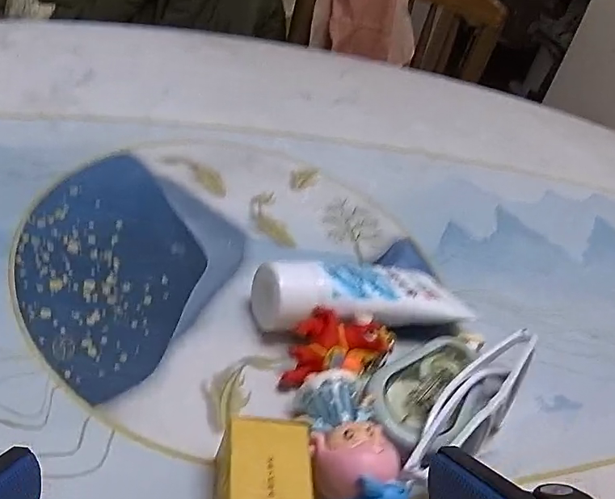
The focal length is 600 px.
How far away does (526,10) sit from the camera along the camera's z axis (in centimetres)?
338.4

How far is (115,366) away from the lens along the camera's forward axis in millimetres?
257

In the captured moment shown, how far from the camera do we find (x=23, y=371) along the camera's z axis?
238 mm

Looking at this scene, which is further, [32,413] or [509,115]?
[509,115]

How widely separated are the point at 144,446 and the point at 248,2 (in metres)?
1.06

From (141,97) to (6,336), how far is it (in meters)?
0.25

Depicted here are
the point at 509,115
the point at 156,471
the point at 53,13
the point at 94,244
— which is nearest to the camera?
the point at 156,471

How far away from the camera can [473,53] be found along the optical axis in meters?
1.25

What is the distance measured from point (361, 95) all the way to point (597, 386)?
33.7 centimetres

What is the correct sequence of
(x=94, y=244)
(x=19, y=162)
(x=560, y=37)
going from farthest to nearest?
(x=560, y=37), (x=19, y=162), (x=94, y=244)

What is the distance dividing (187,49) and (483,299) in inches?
13.72

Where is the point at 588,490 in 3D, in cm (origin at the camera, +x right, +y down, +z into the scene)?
(15.4, 12.3, 28.1)

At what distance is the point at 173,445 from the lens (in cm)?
23.6

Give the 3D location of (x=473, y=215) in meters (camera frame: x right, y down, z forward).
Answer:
(0.127, -0.027, 0.452)

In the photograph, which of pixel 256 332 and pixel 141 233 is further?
pixel 141 233

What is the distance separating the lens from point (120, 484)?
0.21 m

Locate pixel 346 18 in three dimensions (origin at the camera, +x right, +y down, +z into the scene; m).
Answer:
(0.084, -0.452, 1.130)

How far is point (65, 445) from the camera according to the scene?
21.9 cm

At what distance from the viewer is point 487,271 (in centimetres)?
40.1

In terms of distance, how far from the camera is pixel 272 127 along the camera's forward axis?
1.512 ft

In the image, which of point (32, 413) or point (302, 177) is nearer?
point (32, 413)

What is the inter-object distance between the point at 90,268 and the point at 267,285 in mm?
93

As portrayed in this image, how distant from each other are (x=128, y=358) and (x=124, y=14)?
1060 millimetres
